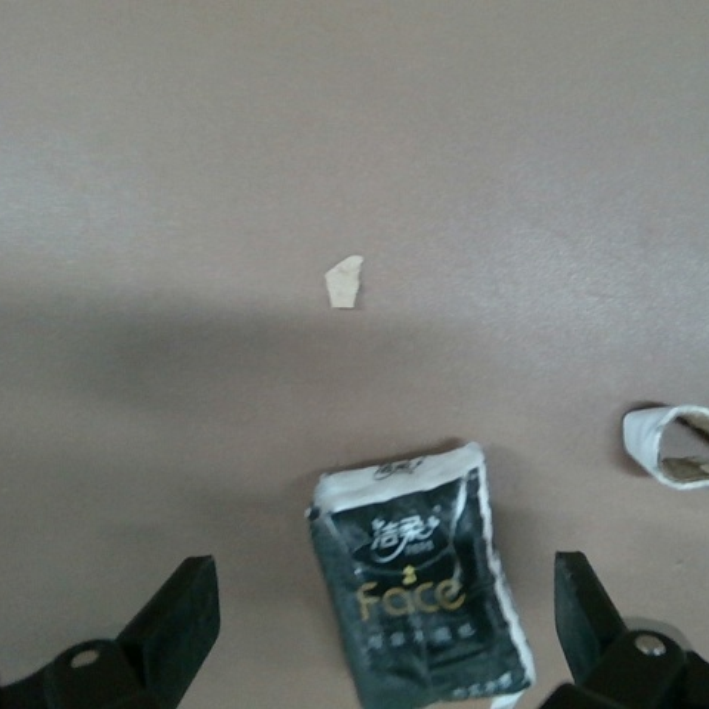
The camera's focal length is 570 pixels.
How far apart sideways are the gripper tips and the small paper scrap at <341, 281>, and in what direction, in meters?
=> left 0.016 meters
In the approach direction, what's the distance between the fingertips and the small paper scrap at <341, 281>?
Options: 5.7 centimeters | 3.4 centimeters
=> 3.4 centimeters
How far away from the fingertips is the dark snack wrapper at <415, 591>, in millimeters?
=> 11 millimeters
